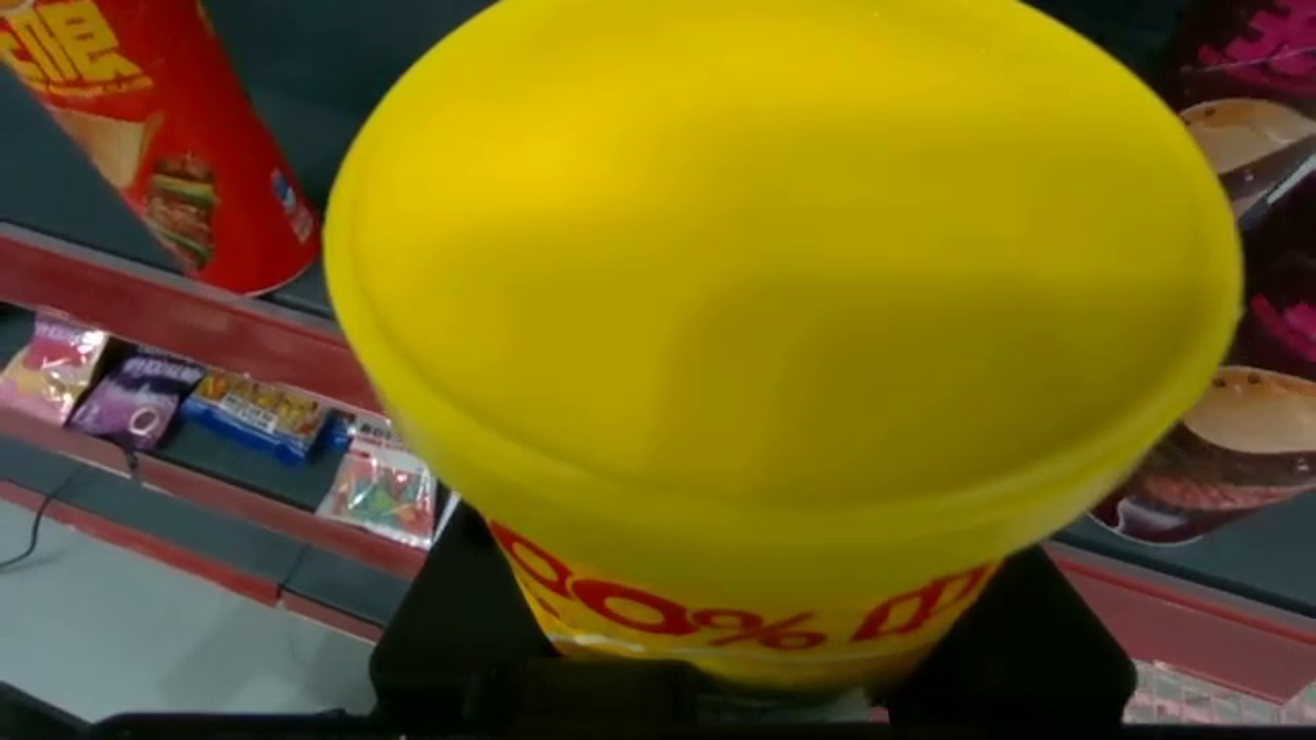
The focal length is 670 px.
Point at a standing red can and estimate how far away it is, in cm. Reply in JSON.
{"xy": [167, 142], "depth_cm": 25.0}
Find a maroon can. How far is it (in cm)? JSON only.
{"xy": [1234, 412], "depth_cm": 20.1}
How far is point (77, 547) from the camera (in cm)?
114.3
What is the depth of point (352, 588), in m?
1.047
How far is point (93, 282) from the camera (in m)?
0.339
